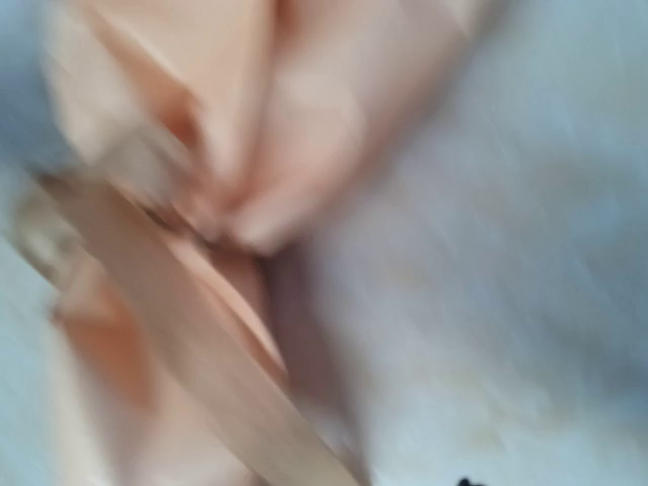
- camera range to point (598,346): 0.173 m
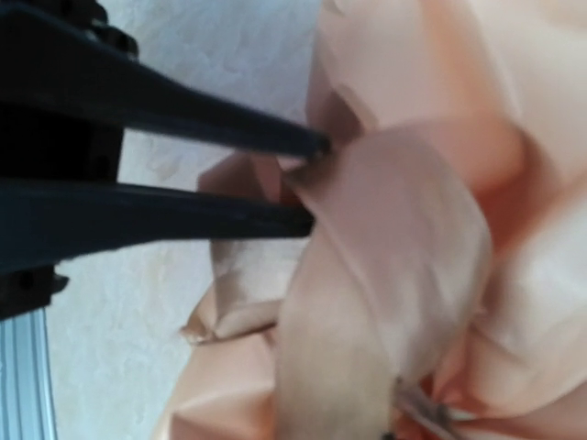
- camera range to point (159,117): 0.093 m
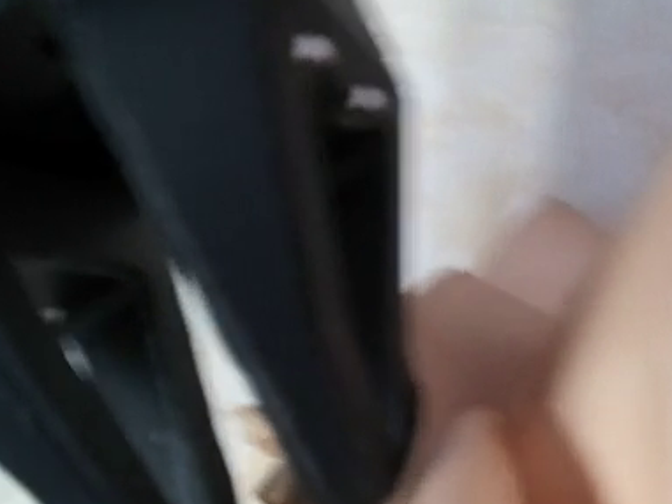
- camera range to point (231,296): 0.091 m
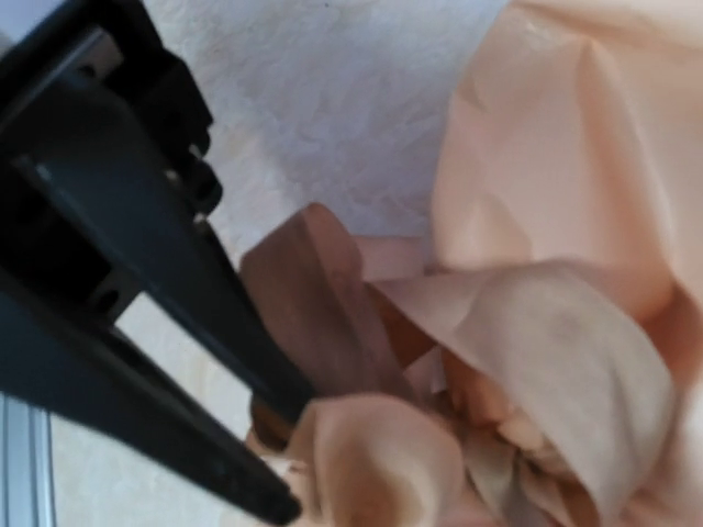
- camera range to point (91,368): 0.089 m
